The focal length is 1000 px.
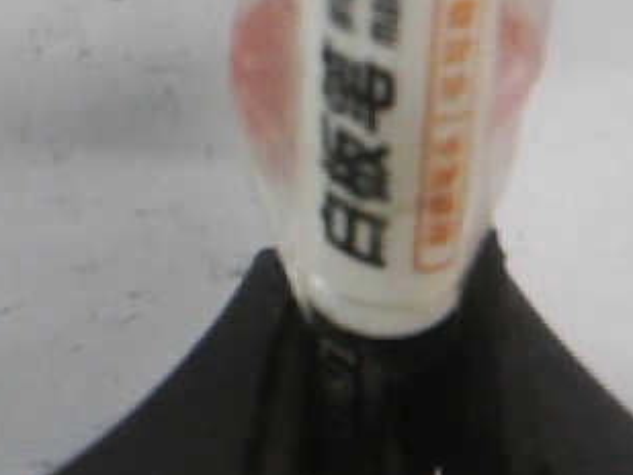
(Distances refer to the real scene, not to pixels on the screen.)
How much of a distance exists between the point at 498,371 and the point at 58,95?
10.8cm

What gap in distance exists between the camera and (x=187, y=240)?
0.647ft

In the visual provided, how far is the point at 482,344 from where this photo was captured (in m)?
0.099

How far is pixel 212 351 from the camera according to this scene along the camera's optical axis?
10.0 centimetres

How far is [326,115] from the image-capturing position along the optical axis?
0.086m

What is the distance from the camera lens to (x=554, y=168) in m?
0.181

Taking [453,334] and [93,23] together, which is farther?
[93,23]

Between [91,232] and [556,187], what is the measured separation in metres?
0.088

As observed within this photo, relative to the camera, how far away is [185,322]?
0.213 meters

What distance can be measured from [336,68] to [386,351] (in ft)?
0.102

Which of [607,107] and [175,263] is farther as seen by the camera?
[175,263]

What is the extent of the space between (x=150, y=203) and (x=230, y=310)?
8.7 cm

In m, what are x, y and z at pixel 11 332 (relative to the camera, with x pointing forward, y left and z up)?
(0.217, 0.063, -0.019)

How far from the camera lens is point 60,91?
0.173 m

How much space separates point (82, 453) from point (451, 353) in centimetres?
3.8

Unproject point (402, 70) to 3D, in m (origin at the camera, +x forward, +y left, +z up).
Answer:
(0.081, -0.007, 0.014)

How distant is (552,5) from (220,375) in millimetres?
92

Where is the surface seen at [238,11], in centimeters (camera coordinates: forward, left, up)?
(16.0, 1.3, 3.6)

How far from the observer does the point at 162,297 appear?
20.8 centimetres

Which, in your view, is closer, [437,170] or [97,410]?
[437,170]

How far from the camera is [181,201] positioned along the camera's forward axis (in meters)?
0.190

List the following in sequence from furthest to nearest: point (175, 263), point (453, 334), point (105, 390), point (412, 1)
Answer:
1. point (105, 390)
2. point (175, 263)
3. point (453, 334)
4. point (412, 1)

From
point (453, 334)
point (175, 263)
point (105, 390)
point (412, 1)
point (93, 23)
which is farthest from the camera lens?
point (105, 390)
